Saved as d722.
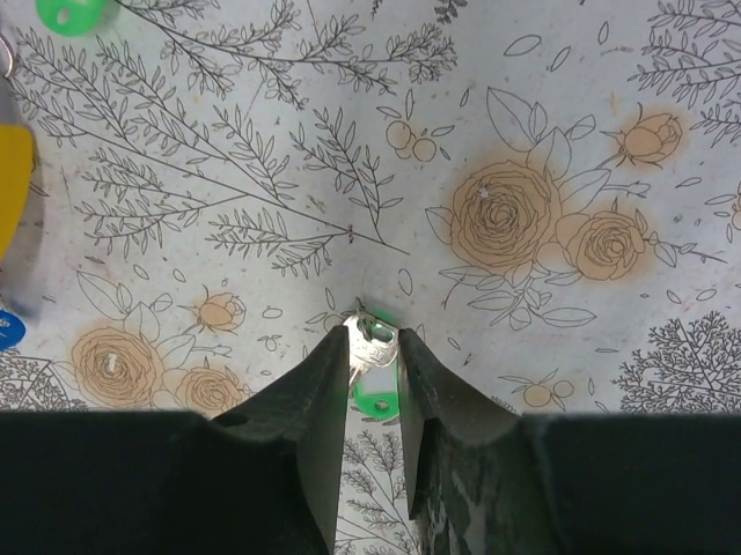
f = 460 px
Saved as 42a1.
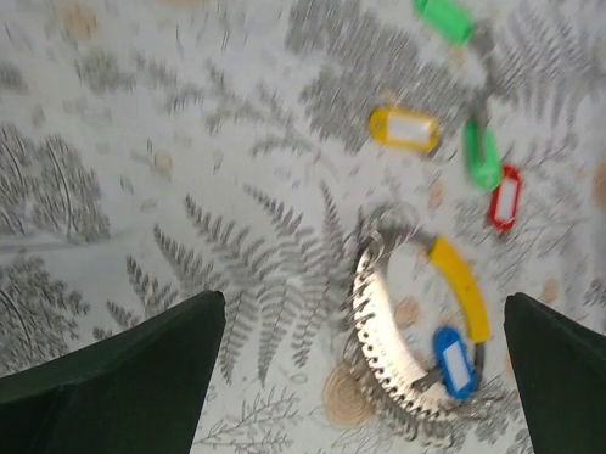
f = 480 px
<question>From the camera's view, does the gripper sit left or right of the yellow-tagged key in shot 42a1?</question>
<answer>left</answer>
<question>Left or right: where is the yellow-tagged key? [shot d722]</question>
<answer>left</answer>
